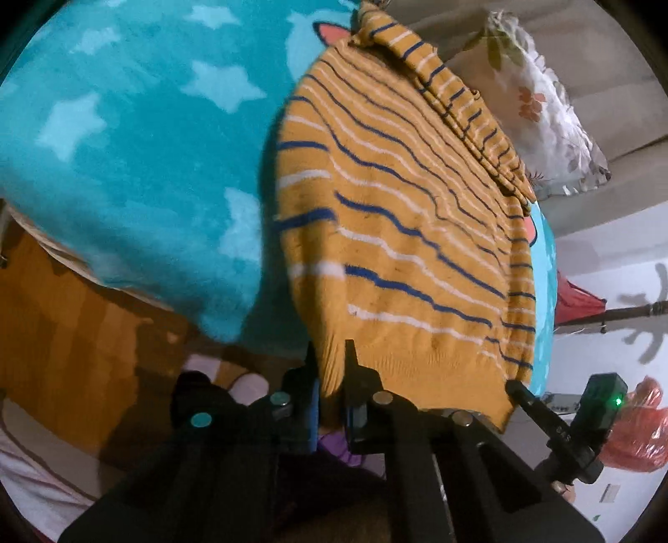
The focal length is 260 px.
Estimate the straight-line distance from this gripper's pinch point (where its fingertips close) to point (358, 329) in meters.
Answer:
0.026

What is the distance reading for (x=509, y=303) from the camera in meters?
0.267

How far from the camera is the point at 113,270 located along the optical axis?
113 millimetres

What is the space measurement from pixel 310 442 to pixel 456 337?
17.0 cm

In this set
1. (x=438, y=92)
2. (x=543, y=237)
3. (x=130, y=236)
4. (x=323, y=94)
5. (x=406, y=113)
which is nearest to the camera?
(x=130, y=236)

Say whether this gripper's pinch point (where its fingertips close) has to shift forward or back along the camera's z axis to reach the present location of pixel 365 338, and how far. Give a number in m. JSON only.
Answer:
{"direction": "forward", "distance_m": 0.021}

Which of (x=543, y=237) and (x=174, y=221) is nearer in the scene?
(x=174, y=221)

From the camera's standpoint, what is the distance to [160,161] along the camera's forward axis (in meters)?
0.100

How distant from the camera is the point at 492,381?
0.208 metres

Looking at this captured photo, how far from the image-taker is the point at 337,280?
11.0 centimetres

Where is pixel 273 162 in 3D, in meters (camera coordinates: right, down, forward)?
(-0.033, -0.067, 0.134)

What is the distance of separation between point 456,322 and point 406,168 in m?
0.135

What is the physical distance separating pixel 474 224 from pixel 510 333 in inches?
5.62

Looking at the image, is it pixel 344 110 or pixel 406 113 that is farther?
pixel 406 113

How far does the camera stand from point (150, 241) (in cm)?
10.3

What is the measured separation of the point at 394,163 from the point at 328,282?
5.17 inches

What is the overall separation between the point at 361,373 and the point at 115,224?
0.132 m

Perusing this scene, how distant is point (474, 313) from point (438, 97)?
24.9cm

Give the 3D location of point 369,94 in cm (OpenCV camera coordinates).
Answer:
(3.4, -16.6, 18.6)

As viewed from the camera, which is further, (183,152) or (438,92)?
(438,92)

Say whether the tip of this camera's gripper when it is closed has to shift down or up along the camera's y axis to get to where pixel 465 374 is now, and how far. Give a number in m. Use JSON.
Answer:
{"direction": "down", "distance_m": 0.048}

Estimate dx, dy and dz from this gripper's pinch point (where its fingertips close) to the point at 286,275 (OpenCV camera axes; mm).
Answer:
(-24, -37, 6)

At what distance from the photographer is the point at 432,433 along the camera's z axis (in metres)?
0.066

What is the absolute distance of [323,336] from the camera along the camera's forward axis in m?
0.102

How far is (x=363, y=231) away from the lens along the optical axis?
15.7cm

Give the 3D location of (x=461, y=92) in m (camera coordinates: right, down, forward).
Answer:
(0.171, -0.244, 0.237)

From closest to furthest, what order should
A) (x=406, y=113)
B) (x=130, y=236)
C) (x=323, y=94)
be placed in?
(x=130, y=236)
(x=323, y=94)
(x=406, y=113)
